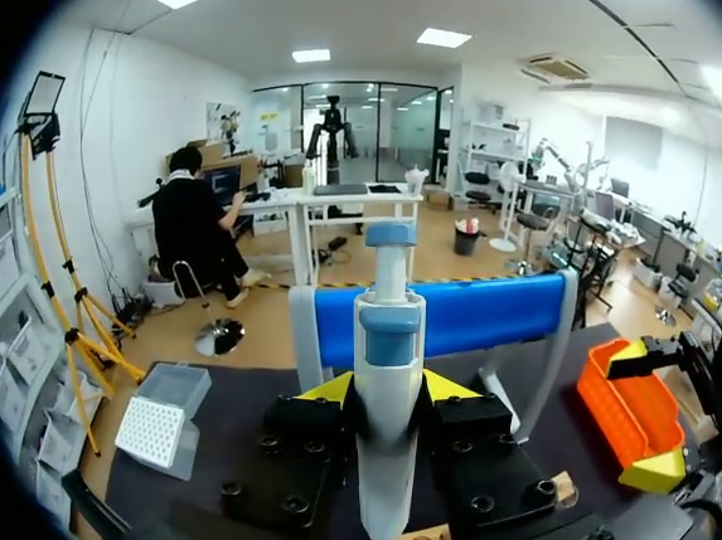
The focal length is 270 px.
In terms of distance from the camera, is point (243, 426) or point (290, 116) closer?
point (243, 426)

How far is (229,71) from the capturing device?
3295mm

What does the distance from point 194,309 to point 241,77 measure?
15.079 feet

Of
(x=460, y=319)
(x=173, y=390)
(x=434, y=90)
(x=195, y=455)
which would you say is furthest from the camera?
(x=434, y=90)

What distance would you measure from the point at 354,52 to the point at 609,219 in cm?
429.3

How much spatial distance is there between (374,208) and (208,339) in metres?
2.925

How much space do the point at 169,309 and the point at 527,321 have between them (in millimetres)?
2371

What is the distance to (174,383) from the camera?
0.375 m

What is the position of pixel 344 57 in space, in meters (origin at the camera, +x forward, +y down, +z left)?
(3.613, -3.751, 0.391)

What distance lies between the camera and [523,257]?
7.531 feet

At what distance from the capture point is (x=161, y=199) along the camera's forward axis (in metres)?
1.057

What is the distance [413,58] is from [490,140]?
2.021 m

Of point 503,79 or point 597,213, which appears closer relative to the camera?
point 597,213

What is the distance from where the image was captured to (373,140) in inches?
206.73

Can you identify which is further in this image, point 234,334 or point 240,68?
point 240,68

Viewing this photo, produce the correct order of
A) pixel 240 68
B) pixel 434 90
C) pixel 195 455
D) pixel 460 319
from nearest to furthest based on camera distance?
pixel 460 319 → pixel 195 455 → pixel 240 68 → pixel 434 90

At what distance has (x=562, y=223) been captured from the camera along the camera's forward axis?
2.753 m

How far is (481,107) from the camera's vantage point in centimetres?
359.7

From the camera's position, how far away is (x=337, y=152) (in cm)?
274.7

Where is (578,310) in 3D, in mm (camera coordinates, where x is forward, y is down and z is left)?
(987, 199, -1067)

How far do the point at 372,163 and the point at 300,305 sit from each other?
5.777m

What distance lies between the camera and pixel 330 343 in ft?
0.729

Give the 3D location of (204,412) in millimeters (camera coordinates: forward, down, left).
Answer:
(360, 244, 279)
